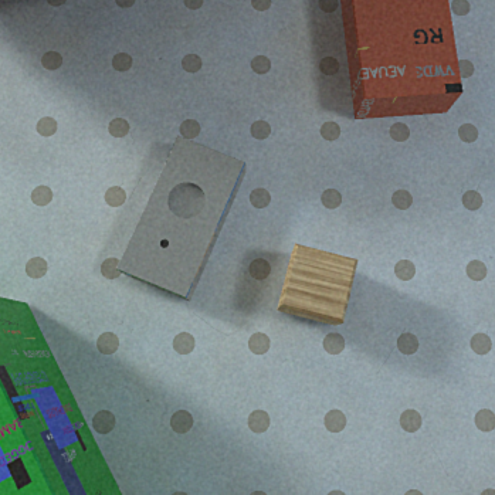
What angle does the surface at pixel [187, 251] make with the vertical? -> 90 deg
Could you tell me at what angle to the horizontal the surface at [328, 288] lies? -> 0 deg
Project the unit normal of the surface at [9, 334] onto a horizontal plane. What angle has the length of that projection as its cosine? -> 0 deg
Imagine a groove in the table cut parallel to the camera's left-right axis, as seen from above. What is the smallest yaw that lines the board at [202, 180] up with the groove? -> 67 deg
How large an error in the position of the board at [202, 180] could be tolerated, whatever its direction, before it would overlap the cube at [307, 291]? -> 4 cm
